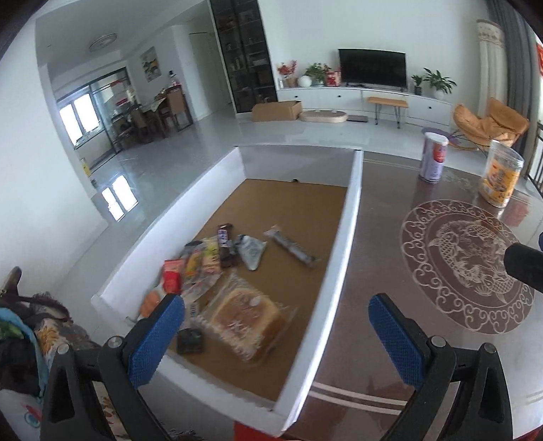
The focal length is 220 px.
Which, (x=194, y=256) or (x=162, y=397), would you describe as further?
(x=194, y=256)

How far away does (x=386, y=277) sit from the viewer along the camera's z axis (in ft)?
0.976

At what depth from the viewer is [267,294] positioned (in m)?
0.303

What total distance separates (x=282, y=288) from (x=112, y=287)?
10.26 inches

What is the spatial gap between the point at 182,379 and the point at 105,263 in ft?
5.001

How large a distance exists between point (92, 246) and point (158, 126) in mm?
3052

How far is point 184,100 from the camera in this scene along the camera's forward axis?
361.2cm

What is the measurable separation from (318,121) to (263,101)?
108.5 centimetres

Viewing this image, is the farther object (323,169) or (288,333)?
(323,169)

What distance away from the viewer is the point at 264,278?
32.5 cm

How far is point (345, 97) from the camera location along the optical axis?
7.955 ft

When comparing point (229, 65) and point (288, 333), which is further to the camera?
point (229, 65)

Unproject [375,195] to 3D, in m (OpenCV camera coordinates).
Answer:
(0.233, -0.057, 0.448)

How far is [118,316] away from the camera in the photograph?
0.197 metres

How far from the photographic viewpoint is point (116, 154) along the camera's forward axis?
12.564 feet

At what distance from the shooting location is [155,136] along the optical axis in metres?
3.680

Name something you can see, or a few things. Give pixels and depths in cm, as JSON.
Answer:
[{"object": "box", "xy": [347, 236], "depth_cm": 23.6}]

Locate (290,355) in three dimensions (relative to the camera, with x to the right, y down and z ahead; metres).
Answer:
(0.023, 0.168, 0.235)
